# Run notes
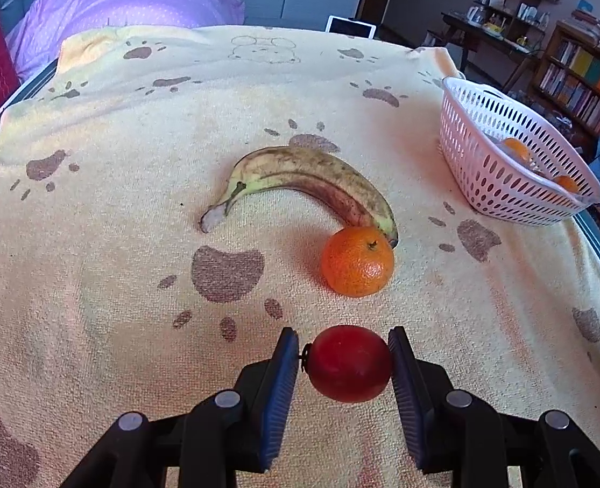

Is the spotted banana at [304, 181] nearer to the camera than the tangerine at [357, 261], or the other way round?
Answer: the tangerine
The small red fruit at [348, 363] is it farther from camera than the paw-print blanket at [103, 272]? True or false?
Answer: false
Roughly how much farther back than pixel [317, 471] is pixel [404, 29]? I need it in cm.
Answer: 365.8 centimeters
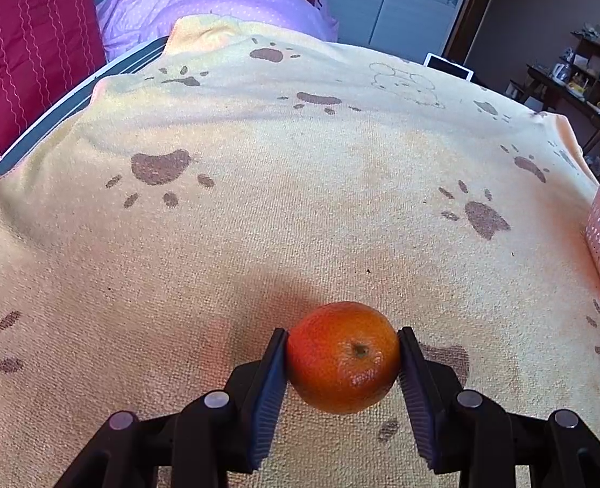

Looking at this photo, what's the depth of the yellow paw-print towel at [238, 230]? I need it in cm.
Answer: 17.7 centimeters
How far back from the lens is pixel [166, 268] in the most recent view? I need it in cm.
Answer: 15.3 centimeters
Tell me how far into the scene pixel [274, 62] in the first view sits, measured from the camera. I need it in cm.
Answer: 38.9 centimeters
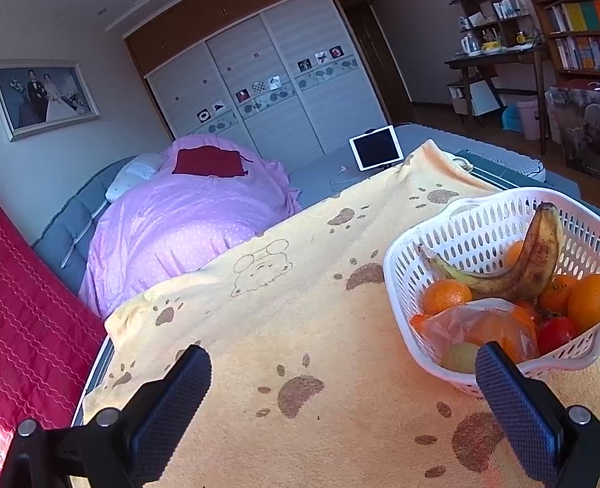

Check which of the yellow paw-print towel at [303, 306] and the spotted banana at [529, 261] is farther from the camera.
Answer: the yellow paw-print towel
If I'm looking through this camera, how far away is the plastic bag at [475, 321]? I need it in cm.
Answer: 17.5 centimeters
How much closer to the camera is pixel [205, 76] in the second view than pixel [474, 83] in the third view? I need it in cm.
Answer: 233.8 centimeters
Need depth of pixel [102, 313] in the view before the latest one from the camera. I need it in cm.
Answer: 13.0 centimeters
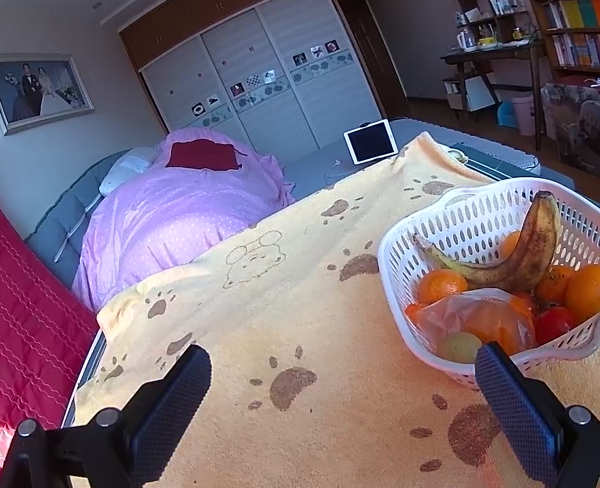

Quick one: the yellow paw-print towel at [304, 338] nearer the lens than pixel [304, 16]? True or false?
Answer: true
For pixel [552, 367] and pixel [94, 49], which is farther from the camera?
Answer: pixel [94, 49]
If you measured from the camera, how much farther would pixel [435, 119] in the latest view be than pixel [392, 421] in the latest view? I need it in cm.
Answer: 321.4 centimeters
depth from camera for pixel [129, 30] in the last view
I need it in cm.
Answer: 298.1 centimeters
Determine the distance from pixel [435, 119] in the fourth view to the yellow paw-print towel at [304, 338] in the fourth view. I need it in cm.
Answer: 378.9 centimeters
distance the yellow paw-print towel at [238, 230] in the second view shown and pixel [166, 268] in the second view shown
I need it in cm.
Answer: 4.5 centimeters
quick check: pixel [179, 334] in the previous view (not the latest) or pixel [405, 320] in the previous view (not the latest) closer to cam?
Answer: pixel [405, 320] in the previous view (not the latest)
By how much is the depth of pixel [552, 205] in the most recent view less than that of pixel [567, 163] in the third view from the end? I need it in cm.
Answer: 19.2 centimeters
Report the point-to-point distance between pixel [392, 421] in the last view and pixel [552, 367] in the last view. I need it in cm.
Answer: 11.7 centimeters
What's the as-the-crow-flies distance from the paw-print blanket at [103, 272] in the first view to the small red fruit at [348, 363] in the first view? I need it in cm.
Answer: 14.9 centimeters
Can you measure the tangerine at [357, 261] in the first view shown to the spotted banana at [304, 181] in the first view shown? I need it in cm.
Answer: 8.1 centimeters
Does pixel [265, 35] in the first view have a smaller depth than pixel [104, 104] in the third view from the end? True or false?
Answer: false
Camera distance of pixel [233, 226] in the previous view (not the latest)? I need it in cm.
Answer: 111.4 centimeters
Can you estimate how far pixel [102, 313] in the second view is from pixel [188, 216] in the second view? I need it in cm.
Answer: 7.2 centimeters
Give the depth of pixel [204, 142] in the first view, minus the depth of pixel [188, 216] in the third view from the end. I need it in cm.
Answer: 8.1 centimeters
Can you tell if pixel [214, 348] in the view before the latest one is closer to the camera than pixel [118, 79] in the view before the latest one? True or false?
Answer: true
